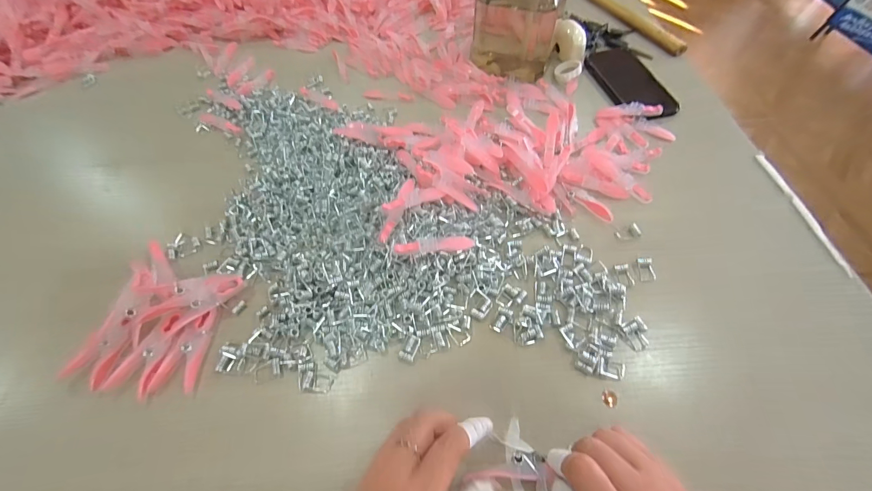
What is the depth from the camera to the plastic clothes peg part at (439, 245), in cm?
35.6
